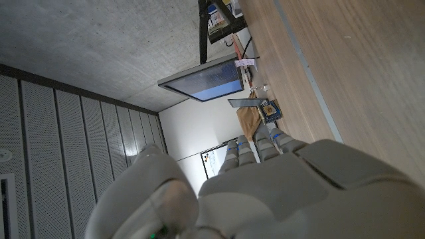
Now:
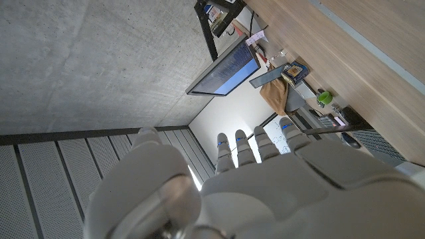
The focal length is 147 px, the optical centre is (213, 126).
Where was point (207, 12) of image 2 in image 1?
[210, 13]
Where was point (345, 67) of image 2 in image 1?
[310, 134]
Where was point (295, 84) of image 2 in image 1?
[266, 122]
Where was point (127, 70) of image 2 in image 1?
[103, 27]
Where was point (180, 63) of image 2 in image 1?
[168, 48]
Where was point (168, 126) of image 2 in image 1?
[135, 105]
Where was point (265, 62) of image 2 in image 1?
[250, 86]
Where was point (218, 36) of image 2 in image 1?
[212, 42]
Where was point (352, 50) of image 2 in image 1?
[320, 125]
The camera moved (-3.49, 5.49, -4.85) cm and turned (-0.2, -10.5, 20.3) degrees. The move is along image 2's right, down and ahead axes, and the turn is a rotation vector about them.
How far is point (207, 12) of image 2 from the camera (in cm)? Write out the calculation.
In image 1: (210, 13)
Lens distortion: small, but non-square pixels can throw off triangulation
Depth ≈ 94.7 cm
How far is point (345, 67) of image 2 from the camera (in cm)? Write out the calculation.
In image 1: (310, 134)
Lens distortion: small, but non-square pixels can throw off triangulation
Depth ≈ 34.8 cm
